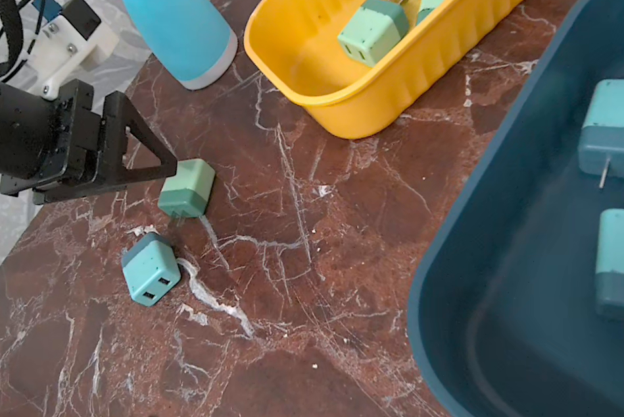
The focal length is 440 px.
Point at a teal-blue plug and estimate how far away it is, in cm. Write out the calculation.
Position in the image: (152, 273)
Endpoints: (131, 249), (168, 290)
Apparent size = √((168 − 131)² + (290 − 249)²) = 55 px
True size ≈ 4.8 cm
Depth = focal length × true size / apparent size = 440 × 4.8 / 55 = 38.4 cm
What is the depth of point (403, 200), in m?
0.312
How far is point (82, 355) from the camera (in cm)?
40.8
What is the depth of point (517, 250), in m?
0.254
